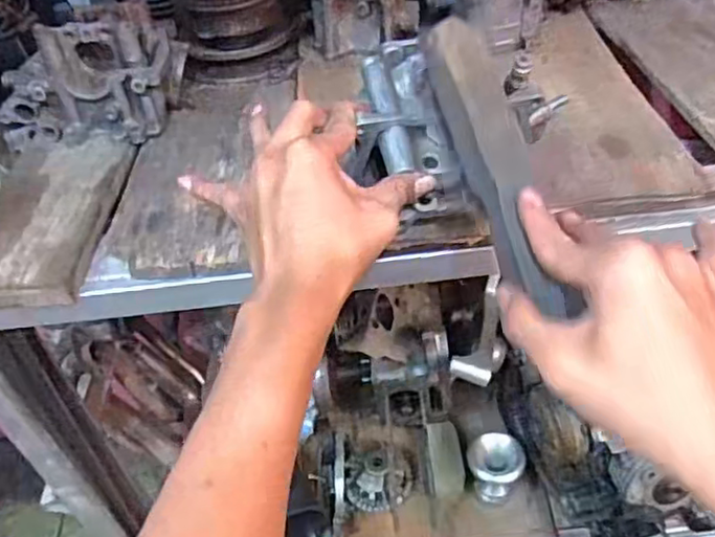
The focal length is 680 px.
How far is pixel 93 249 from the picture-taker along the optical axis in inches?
22.16

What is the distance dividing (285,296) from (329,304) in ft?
0.08

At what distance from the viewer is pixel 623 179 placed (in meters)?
0.55

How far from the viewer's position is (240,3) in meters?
0.71

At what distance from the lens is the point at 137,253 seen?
543mm

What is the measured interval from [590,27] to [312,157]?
21.57 inches

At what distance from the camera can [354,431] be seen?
1.08 meters

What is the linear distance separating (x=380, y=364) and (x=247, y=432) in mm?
632

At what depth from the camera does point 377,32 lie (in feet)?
2.42

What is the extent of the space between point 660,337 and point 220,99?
56.1 cm

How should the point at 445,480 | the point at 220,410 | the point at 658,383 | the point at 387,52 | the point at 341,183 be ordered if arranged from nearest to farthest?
the point at 658,383
the point at 220,410
the point at 341,183
the point at 387,52
the point at 445,480

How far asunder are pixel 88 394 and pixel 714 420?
0.74 meters

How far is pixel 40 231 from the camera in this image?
1.847ft

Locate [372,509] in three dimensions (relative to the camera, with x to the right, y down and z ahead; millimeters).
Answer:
(21, 339, 973)

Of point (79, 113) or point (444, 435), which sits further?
point (444, 435)

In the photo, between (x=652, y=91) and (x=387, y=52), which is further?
(x=652, y=91)

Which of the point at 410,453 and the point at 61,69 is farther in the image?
the point at 410,453

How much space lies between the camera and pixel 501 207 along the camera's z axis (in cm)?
36.0

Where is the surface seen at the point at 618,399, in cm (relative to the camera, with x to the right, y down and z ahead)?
(10.7, 5.4, 28.0)

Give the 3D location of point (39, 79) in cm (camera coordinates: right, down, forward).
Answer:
(-29.4, -17.5, 63.1)

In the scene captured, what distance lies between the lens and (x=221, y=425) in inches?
12.86

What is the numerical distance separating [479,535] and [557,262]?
0.72m

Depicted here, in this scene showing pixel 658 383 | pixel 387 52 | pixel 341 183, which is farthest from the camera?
pixel 387 52
